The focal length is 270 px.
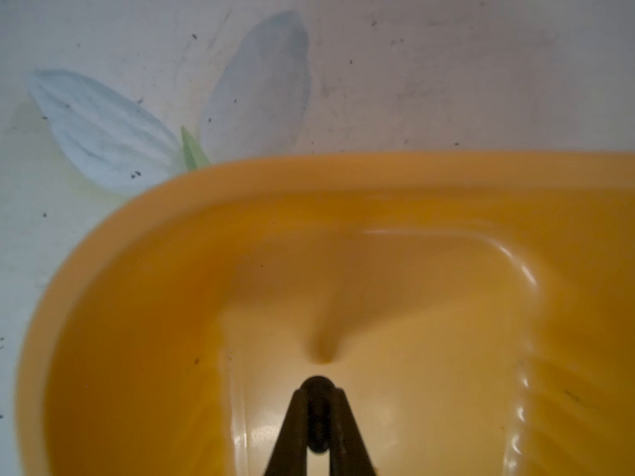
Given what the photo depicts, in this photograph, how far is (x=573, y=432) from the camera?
3.88 inches

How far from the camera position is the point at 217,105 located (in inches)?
4.15

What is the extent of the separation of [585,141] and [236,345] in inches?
6.39

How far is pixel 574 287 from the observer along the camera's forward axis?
0.318ft

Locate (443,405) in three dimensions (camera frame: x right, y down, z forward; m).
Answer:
(0.057, 0.071, 0.117)

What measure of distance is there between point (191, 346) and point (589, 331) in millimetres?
143

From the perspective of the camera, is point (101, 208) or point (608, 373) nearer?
point (608, 373)

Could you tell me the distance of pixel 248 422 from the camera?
0.376ft

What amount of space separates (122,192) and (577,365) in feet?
0.614

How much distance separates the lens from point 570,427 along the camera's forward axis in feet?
0.328

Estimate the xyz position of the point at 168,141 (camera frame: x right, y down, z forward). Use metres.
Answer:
(-0.058, -0.035, 0.106)

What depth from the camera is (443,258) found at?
108mm

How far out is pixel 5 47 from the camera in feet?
0.334

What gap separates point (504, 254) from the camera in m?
0.107

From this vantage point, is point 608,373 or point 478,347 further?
point 478,347

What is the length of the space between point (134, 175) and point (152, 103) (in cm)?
2.7
